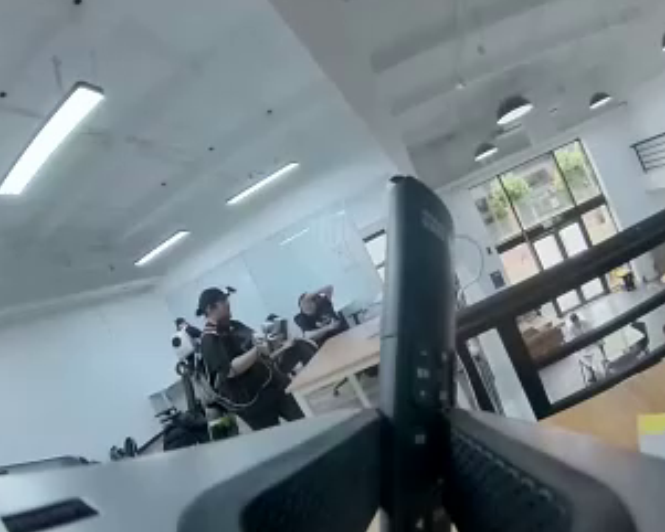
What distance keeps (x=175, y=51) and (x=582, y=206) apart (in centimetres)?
684.5

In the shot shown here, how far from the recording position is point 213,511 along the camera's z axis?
0.186 ft

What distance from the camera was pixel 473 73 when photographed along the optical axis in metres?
4.33

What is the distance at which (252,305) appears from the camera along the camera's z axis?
576.9 cm

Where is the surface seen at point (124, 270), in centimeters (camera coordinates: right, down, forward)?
(-367.7, 9.9, 572.2)

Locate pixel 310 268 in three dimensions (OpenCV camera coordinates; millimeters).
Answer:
(-363, 37, 5518)

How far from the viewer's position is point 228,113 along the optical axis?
397.4cm

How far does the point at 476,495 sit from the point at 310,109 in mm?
4970

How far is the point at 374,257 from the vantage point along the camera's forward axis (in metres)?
5.23

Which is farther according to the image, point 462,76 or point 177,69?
point 462,76

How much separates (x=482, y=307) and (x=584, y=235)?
6329 mm

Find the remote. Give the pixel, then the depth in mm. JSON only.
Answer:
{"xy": [420, 334], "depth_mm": 106}

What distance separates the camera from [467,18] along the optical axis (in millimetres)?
3165

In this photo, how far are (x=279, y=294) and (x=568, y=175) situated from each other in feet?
19.48

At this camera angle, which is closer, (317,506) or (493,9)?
(317,506)

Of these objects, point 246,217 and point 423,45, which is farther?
point 246,217

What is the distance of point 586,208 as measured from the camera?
204.50 inches

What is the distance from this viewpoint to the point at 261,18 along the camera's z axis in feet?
8.75
